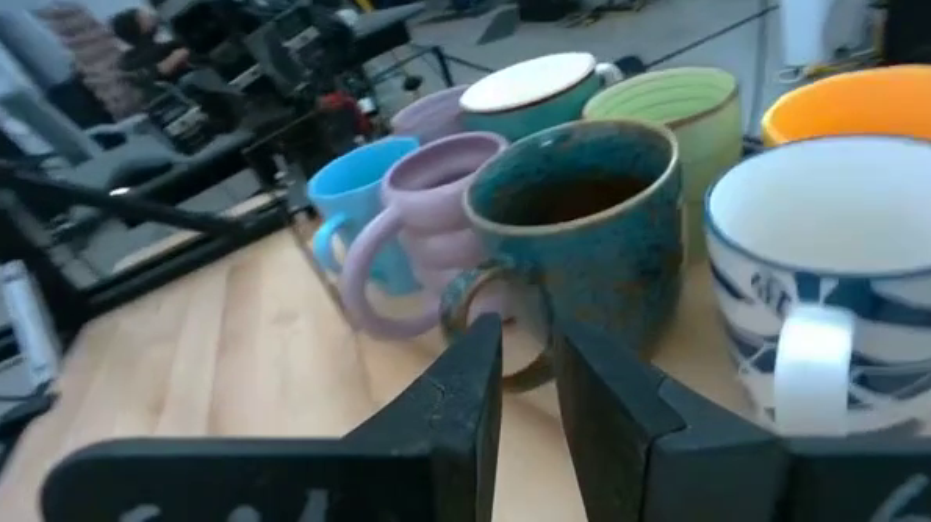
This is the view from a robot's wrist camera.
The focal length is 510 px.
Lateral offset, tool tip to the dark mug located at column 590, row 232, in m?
right 0.031
